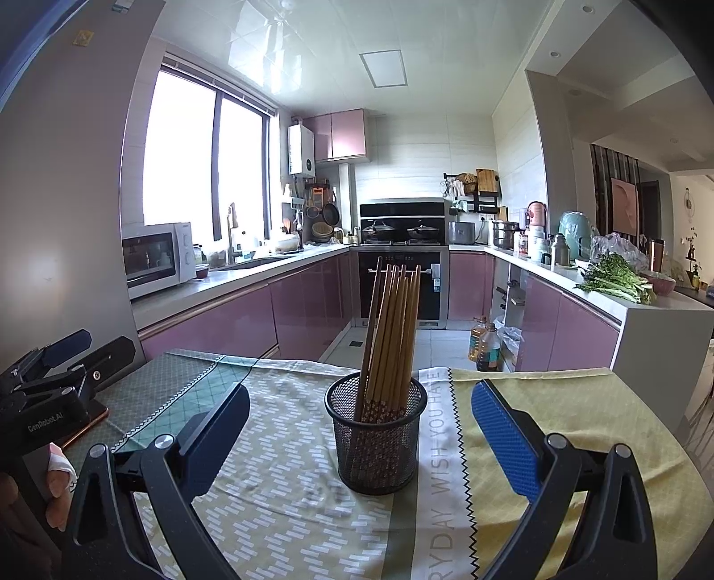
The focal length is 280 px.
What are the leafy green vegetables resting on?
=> The white kitchen counter
Compute the depth difference, point (421,258) minus the patterned cloth at (277,491). Give it in m. Just the number.
=> 2.12
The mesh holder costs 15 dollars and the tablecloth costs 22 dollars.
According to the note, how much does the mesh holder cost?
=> The mesh holder costs 15 dollars.
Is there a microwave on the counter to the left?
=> Yes, there is.
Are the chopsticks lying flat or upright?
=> Upright
Give me the range from the camera to point (566,142). Give it in m. Just the number.
=> 1.19
